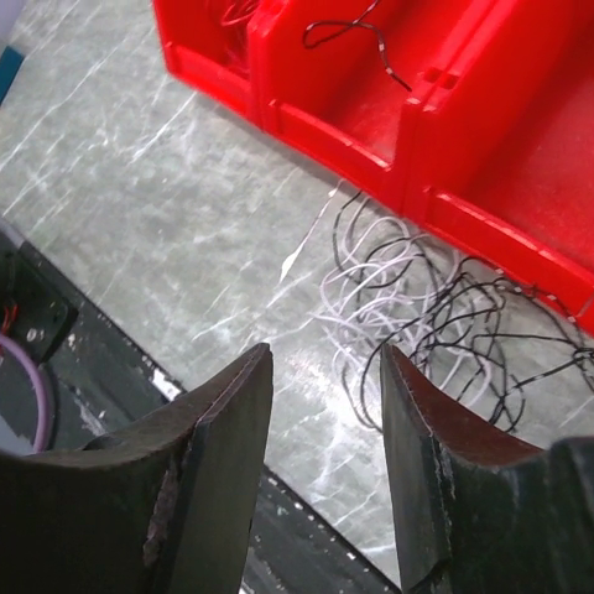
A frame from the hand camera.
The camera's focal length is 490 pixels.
Question: am I lined up on the red plastic bin at (519, 254) to within 4.9 cm
Return JSON.
Answer: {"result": false}

Question: Along the approach axis only, how far from the fingertips to the red plastic bin at (519, 254)? (Unit: cm) Roughly is fine. Return JSON.
Answer: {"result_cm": 8}

